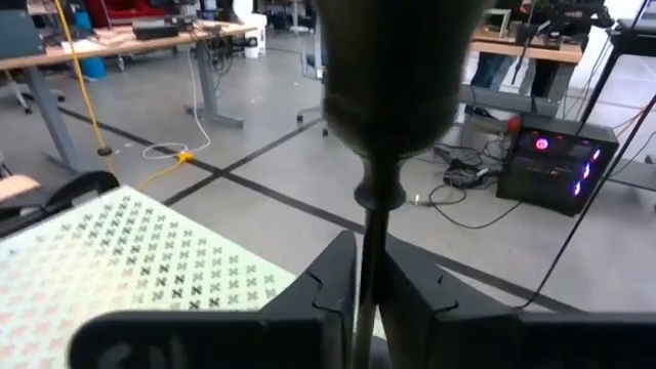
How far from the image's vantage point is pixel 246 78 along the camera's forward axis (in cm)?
400.1

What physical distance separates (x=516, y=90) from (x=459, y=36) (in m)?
2.506

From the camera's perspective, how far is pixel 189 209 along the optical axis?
6.150 feet

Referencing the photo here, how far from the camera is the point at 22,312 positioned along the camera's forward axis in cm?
18.1

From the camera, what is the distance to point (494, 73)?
2.048 m

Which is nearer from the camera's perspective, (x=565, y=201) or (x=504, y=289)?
(x=504, y=289)

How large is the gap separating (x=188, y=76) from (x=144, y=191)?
2.524 m

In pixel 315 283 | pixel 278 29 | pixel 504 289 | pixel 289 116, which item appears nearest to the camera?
pixel 315 283

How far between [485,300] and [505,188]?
2.283 m

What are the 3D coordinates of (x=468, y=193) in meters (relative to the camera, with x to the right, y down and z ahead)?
(0.879, 0.037, 2.090)

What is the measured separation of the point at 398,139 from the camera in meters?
0.071

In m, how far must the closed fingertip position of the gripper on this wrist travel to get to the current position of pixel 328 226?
1.685

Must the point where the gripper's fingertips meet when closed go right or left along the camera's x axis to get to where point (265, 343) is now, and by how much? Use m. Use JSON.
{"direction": "left", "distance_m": 0.017}

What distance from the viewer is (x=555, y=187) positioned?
1.932m

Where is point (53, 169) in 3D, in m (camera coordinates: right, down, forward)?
(-1.776, -0.114, 2.125)

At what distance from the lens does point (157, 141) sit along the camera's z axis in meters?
2.548

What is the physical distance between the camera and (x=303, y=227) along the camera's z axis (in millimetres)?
1770

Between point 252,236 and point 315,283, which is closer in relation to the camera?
point 315,283

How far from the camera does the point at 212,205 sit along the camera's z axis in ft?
6.258

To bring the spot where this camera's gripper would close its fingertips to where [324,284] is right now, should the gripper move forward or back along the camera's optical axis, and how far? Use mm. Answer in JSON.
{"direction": "back", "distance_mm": 40}

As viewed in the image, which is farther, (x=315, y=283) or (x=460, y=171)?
(x=460, y=171)

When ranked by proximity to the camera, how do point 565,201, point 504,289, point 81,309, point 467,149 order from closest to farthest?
1. point 81,309
2. point 504,289
3. point 565,201
4. point 467,149

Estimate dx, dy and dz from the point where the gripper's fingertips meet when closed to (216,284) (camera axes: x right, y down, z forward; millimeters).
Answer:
(-79, 41, 93)

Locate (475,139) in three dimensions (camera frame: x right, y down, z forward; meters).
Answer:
(1.167, -0.379, 2.657)

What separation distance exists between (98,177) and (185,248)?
36.5 cm

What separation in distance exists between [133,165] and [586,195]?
2829 millimetres

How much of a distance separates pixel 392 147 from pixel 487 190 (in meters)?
2.289
